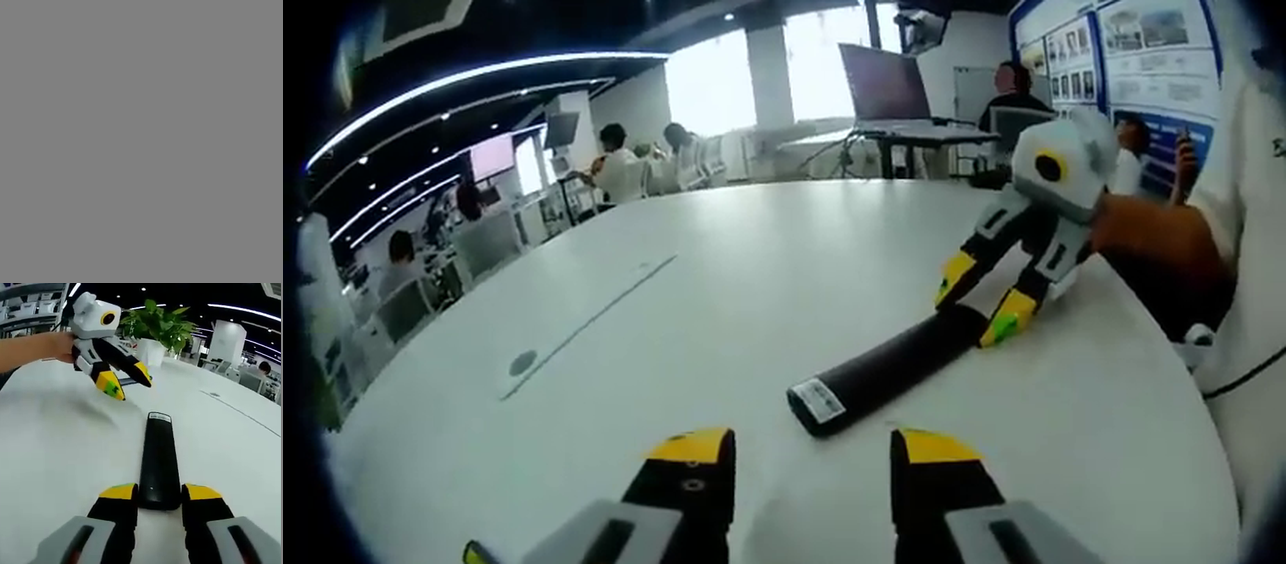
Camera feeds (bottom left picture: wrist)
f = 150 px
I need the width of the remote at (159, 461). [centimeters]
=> Roughly 3.6 cm.
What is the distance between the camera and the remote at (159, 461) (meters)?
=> It's about 0.140 m away.
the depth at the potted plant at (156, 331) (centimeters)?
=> Roughly 54.2 cm from the viewpoint.
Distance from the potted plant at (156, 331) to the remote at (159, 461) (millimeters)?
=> It's about 577 mm.
